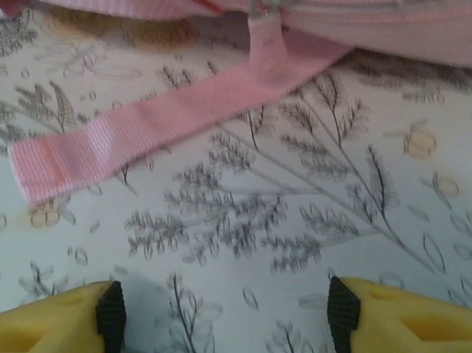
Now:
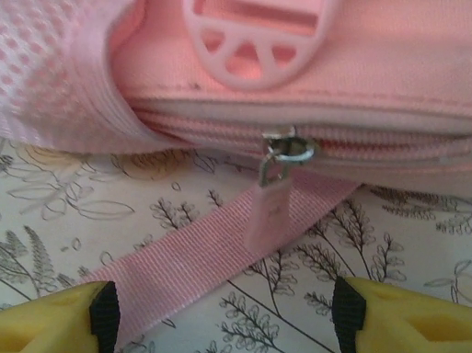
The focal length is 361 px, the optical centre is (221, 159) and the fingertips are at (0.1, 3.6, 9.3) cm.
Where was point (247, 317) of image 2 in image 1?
[230, 150]
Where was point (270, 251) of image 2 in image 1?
[255, 106]
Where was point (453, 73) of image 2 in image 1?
out of view
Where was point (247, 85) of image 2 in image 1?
out of view
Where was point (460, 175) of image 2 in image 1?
[413, 26]
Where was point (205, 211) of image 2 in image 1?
[203, 77]
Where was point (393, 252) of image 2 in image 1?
[361, 113]
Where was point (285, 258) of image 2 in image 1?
[267, 113]
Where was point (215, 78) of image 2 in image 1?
out of view
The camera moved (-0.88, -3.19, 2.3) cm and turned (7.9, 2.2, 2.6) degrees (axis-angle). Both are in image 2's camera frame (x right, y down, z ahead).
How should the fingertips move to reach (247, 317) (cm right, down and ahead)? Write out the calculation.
In image 1: (230, 150)
Lens distortion: small
Corrected for the turn = (230, 150) rotated by (-7.9, -2.2, -2.6) degrees = (217, 200)
Disparity in y = 200 - 317 = -117 px
Pixels from centre = 200 - 159 = 41 px
Depth = (focal length × move down - pixels from centre × move ahead) / disparity = (361 × (-3.19) - 41 × 2.3) / (-117) = (-1151.59 - 94.3) / (-117) = -1245.89 / (-117) = 10.6 cm
Right of the camera = (x - centre x) × depth / focal length = (247 - 221) × 10.6 / 361 = 0.8 cm
Down from the camera = (y - centre y) × depth / focal length = (317 - 159) × 10.6 / 361 = 4.6 cm
From the fingertips = (right, down, depth) - fingertips = (0.8, 4.6, 10.6) - (0.1, 3.6, 9.3) = (0.7, 1.0, 1.3) cm
Would closing now pinch that exact spot? maybe
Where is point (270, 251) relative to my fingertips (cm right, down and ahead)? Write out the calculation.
In image 1: (255, 106)
Lens distortion: small
Corrected for the turn = (255, 106) rotated by (-7.9, -2.2, -2.6) degrees = (239, 155)
Disparity in y = 155 - 251 = -96 px
Pixels from centre = 155 - 159 = -4 px
Depth = (focal length × move down - pixels from centre × move ahead) / disparity = (361 × (-3.19) - (-4) × 2.3) / (-96) = (-1151.59 - (-9.2)) / (-96) = -1142.39 / (-96) = 11.9 cm
Right of the camera = (x - centre x) × depth / focal length = (270 - 221) × 11.9 / 361 = 1.6 cm
Down from the camera = (y - centre y) × depth / focal length = (251 - 159) × 11.9 / 361 = 3.0 cm
From the fingertips = (right, down, depth) - fingertips = (1.6, 3.0, 11.9) - (0.1, 3.6, 9.3) = (1.5, -0.6, 2.6) cm
Would closing now pinch that exact spot? no
